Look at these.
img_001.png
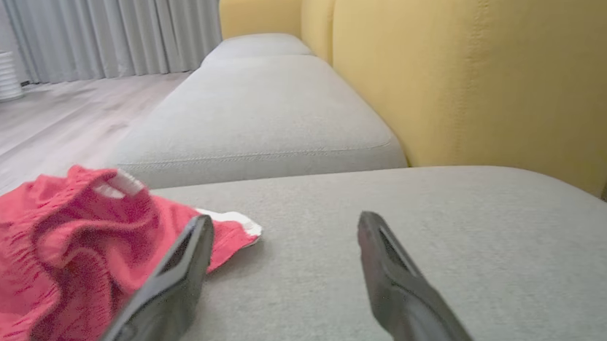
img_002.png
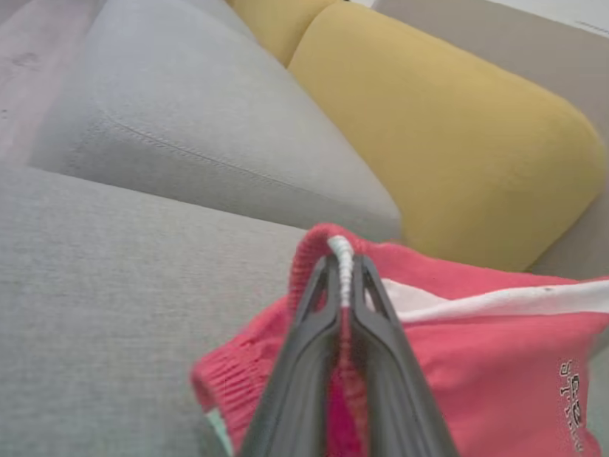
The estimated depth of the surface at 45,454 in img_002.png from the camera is 11.4 cm.
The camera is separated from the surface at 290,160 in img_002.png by 55.0 cm.
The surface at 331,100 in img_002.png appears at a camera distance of 111.4 cm.
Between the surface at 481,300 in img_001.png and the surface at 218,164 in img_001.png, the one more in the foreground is the surface at 481,300 in img_001.png.
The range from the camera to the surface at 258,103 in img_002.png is 64.4 cm.
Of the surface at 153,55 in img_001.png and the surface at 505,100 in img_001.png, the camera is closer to the surface at 505,100 in img_001.png.
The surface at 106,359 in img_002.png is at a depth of 14.7 cm.
